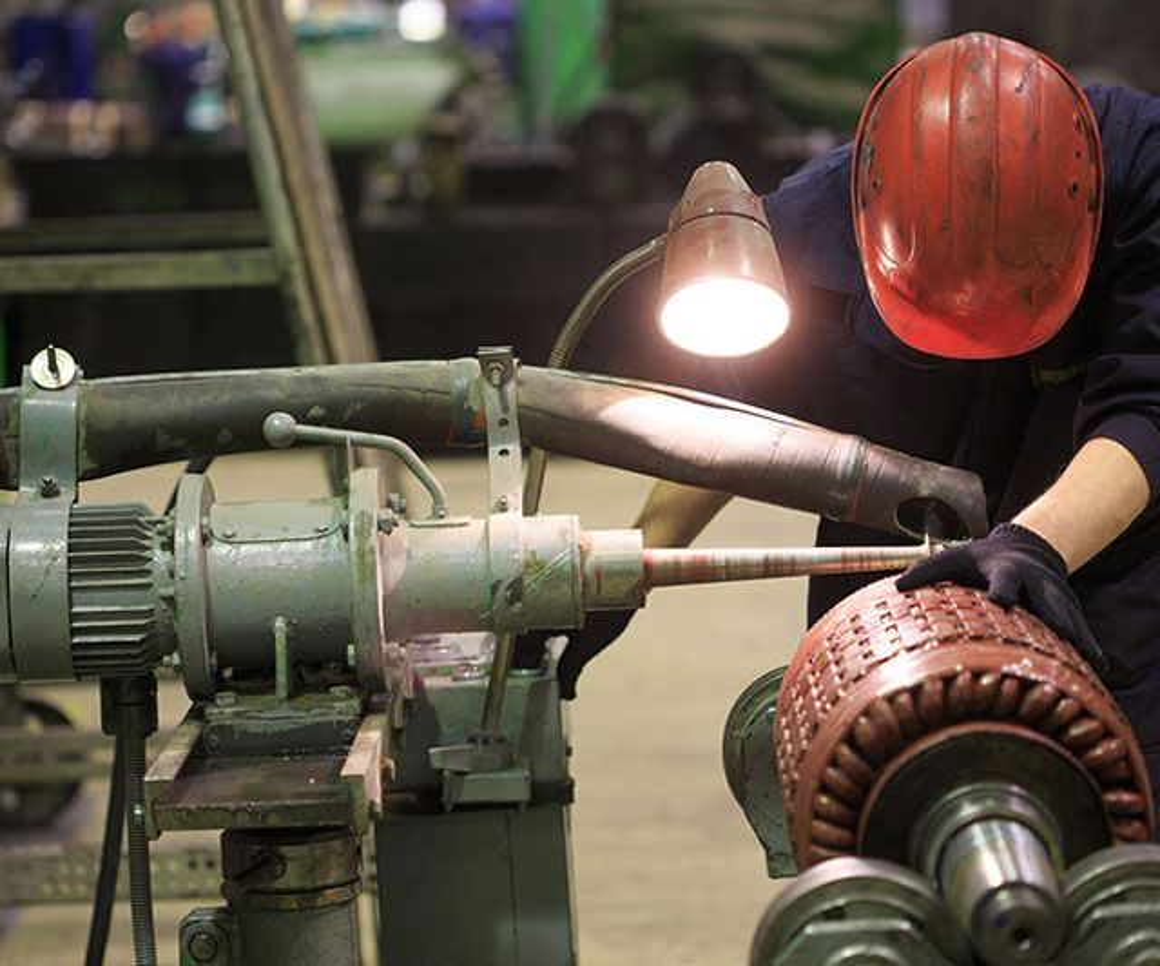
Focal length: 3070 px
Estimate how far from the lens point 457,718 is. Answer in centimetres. 303.4 centimetres
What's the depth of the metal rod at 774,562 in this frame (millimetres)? 2773 millimetres
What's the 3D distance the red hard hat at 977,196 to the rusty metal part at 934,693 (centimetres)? 55.7 centimetres
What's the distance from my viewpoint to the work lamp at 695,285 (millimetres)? 2726 millimetres
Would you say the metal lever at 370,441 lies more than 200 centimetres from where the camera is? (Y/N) Y
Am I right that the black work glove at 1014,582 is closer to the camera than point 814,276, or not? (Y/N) Y
